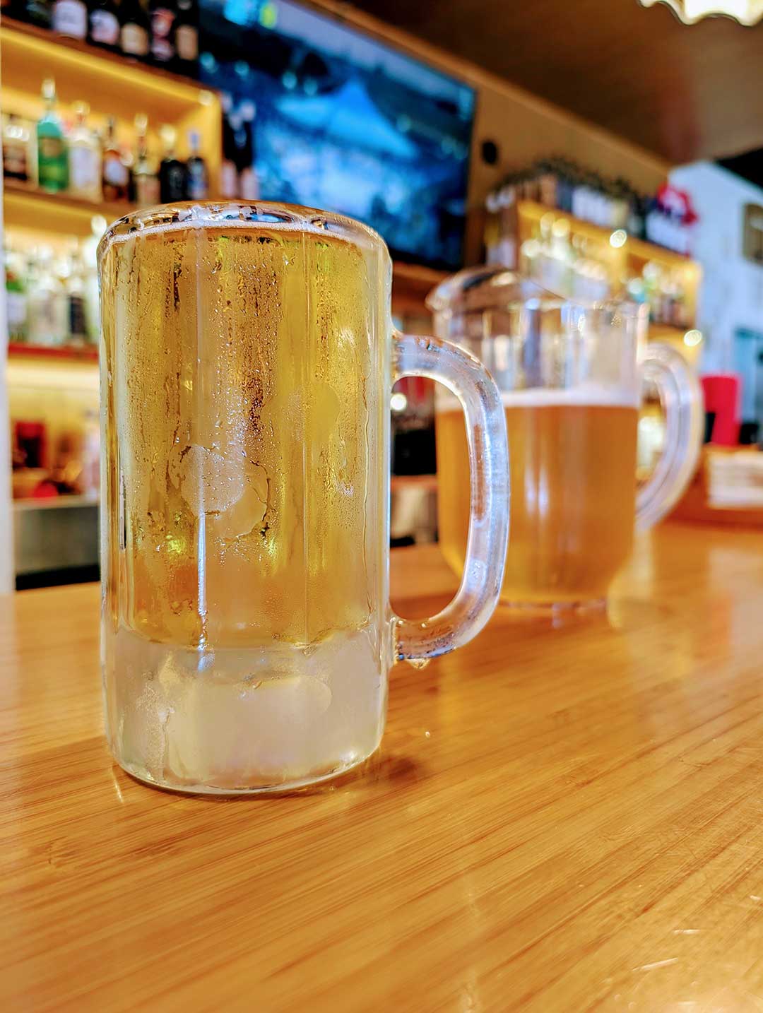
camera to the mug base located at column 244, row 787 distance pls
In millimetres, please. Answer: 313 mm
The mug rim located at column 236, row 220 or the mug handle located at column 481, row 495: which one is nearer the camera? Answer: the mug rim
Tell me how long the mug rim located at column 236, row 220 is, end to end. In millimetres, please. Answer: 70 mm
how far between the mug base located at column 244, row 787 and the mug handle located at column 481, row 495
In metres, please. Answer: 0.115 m
